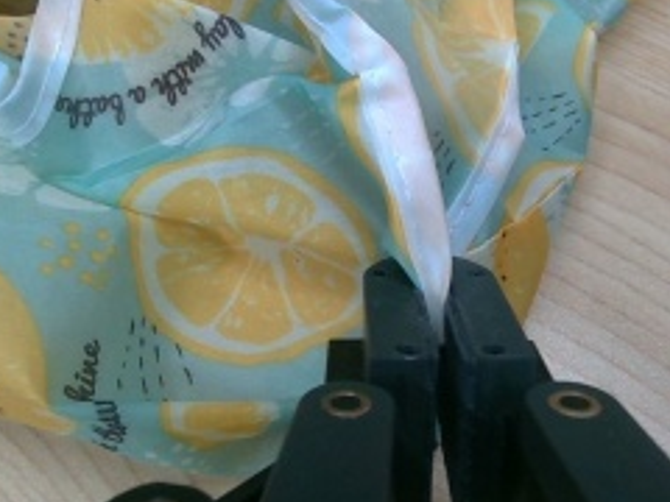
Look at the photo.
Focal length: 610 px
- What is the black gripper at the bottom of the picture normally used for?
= Grasping and holding objects.
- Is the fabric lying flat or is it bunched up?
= The fabric is bunched up and wrinkled.
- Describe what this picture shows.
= A black gripper is at the white edging of a light teal, lemon-patterned cloth item on a pale wood-grain surface.
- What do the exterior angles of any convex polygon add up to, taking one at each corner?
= They always add up to 360 degrees.
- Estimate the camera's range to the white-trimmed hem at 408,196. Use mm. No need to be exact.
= 96
